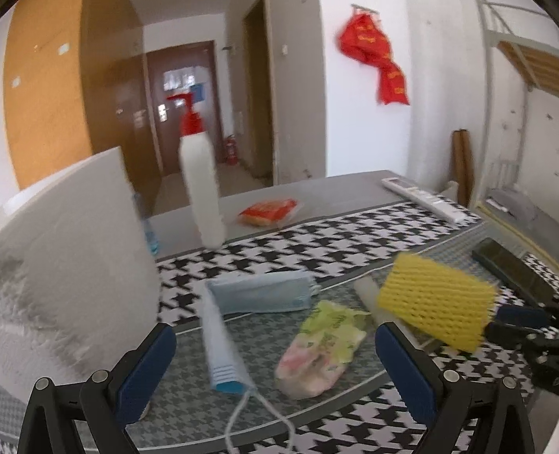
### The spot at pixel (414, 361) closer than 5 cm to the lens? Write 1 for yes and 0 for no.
0

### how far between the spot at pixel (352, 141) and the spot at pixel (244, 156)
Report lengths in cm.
207.0

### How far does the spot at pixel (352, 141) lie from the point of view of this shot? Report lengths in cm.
135.2

